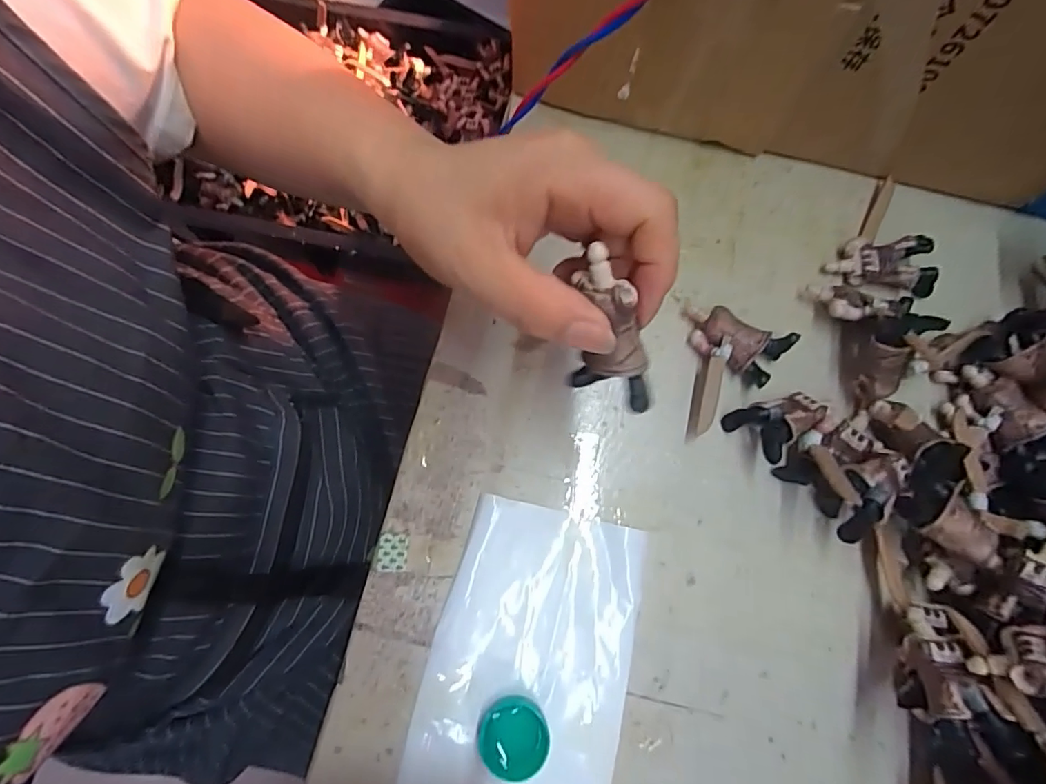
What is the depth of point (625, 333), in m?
0.18
